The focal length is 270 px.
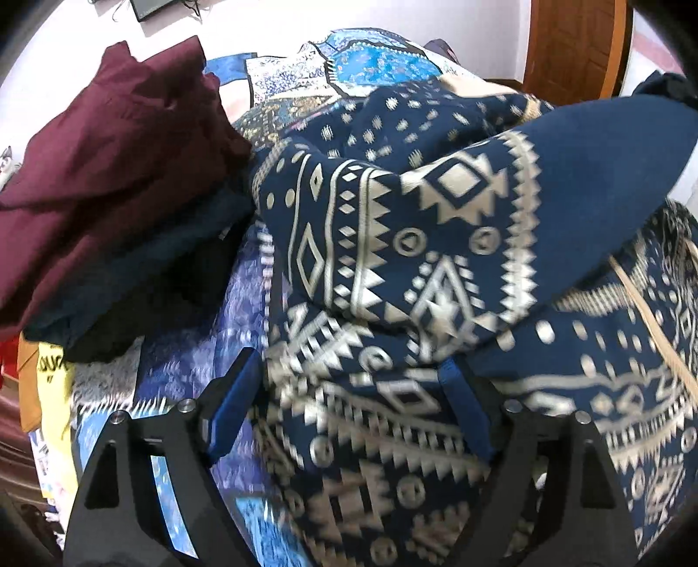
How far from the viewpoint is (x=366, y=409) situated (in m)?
0.104

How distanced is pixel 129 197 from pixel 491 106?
0.875 ft

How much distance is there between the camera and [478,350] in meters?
0.106

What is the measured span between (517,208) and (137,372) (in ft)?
1.032

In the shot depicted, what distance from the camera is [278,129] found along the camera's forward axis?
0.242 m

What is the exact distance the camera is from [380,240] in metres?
0.114

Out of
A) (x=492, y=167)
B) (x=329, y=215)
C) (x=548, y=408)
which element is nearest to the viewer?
(x=548, y=408)

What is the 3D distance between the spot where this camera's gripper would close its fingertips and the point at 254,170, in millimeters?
133

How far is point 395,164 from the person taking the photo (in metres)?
0.157

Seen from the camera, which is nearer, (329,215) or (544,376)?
(544,376)

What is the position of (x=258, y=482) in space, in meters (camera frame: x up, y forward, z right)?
(-0.125, 0.125, -0.057)

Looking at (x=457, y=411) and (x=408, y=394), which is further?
(x=408, y=394)

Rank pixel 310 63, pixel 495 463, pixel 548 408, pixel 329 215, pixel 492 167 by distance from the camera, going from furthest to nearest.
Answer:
pixel 310 63, pixel 329 215, pixel 492 167, pixel 548 408, pixel 495 463

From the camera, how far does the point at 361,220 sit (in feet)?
0.379

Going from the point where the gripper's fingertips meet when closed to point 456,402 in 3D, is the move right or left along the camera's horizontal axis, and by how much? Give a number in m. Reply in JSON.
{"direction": "right", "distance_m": 0.037}

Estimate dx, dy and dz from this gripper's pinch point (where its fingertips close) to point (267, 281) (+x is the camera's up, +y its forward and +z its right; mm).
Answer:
(34, 42, -55)

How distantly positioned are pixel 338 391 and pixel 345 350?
0.019 meters

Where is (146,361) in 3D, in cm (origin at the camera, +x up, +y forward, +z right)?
(-7.6, 19.2, -19.3)

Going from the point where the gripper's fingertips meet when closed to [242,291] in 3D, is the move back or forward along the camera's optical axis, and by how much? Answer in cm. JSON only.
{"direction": "forward", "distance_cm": 4.4}

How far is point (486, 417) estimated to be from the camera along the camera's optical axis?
0.065m

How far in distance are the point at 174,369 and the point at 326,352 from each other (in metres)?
0.163

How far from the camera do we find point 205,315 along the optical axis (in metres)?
0.208

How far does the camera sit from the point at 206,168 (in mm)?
136

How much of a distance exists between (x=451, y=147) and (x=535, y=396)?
0.541ft

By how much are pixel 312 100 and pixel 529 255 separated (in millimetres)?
276

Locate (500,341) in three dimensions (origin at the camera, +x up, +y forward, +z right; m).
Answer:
(-0.026, 0.104, 0.066)

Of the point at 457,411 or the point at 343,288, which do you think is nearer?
the point at 457,411
